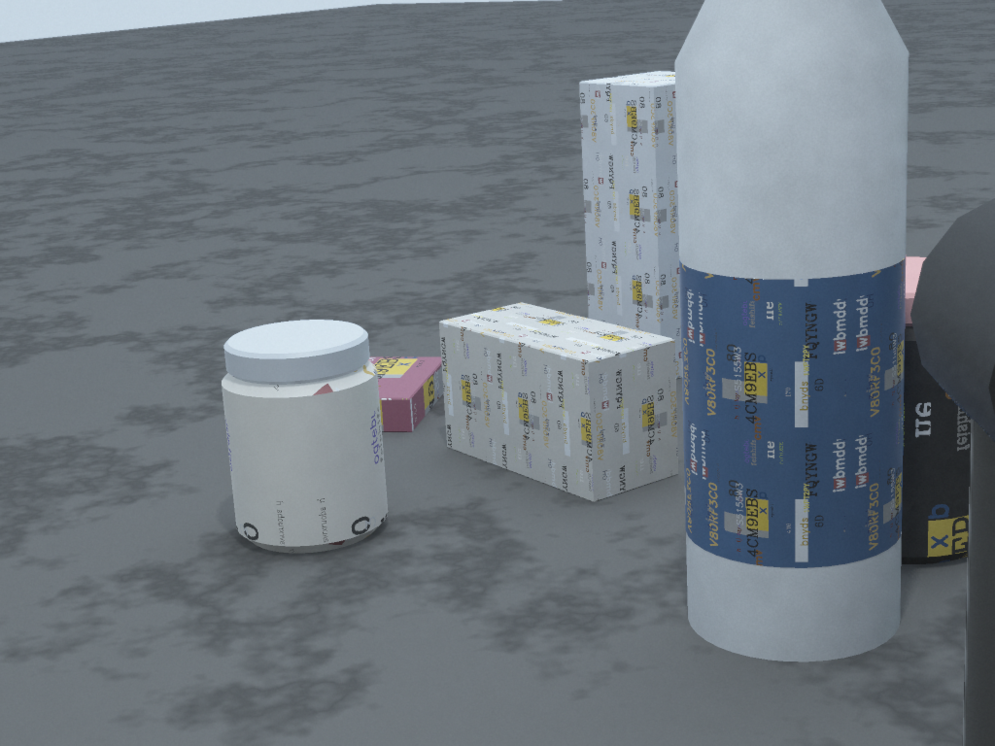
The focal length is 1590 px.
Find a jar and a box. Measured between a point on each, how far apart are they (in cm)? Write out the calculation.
Jar: pixel (304, 435), depth ≈ 74.8 cm
Box: pixel (561, 398), depth ≈ 81.9 cm
Gap in the image plane ≈ 12.5 cm
Depth gap = 81.9 − 74.8 = 7.1 cm
Distance = √(gap in the image plane² + depth gap²) = √(12.5² + 7.1²) = 14.4 cm
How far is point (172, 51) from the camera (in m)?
4.523
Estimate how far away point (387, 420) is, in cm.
94.7
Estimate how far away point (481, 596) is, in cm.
70.8
